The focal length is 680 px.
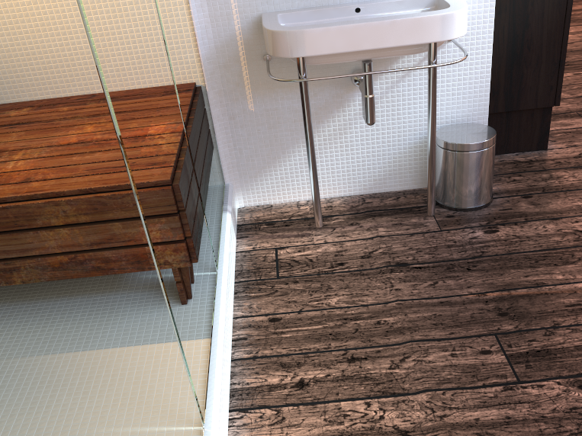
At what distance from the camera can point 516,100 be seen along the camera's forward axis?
2866 mm

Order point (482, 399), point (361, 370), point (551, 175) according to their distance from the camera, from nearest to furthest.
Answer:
point (482, 399)
point (361, 370)
point (551, 175)

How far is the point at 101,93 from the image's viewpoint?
104 cm

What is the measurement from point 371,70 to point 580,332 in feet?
3.39

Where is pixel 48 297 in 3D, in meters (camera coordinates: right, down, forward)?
(-0.26, 0.08, 0.71)

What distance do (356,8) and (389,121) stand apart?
1.51ft

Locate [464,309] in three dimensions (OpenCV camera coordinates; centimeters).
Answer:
(52, 27, 202)

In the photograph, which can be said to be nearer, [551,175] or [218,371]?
[218,371]

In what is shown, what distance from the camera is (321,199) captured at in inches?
110

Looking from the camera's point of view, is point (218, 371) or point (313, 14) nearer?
point (218, 371)

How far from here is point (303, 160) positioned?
8.84ft

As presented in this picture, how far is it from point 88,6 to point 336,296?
4.33 ft

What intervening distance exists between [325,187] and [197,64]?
741 mm

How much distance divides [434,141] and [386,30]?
427 mm

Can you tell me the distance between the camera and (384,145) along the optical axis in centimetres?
268

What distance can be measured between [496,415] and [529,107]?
1645 millimetres

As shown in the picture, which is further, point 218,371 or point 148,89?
point 218,371

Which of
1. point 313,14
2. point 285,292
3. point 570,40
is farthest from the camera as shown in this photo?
point 570,40

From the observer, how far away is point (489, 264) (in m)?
2.23

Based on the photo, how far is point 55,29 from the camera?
0.87 metres

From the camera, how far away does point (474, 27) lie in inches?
97.0

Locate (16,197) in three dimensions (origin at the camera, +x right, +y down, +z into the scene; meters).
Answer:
(-0.27, -0.02, 0.67)

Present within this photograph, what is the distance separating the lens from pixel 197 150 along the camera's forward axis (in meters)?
2.03
